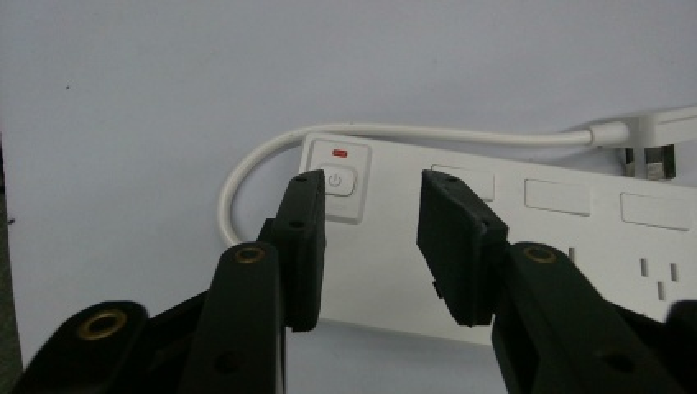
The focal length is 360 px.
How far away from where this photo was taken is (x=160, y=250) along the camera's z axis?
18.3 cm

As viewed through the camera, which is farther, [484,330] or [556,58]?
[556,58]

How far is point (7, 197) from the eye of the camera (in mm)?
190

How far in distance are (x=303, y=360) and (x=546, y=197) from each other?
13.8 cm

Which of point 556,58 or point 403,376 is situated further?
point 556,58

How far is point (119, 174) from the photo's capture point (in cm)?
19.5

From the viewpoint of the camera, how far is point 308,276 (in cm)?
8.1

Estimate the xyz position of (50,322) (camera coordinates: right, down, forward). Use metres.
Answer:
(-0.146, 0.061, 0.173)

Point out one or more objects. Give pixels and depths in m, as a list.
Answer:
- plug [650, 143]: 0.170 m
- small red indicator [337, 153]: 0.170 m
- power strip [533, 227]: 0.162 m
- power button [339, 181]: 0.165 m

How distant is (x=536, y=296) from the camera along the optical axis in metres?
0.063

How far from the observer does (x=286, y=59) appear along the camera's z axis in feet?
0.712

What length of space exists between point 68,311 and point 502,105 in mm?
257

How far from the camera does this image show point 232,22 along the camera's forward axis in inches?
8.83

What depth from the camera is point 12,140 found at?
0.199m

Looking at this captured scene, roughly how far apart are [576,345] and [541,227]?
0.122 metres

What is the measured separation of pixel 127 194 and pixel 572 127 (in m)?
0.254

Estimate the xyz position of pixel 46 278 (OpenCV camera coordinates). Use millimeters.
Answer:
(-152, 41, 179)

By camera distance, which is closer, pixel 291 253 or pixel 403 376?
pixel 291 253
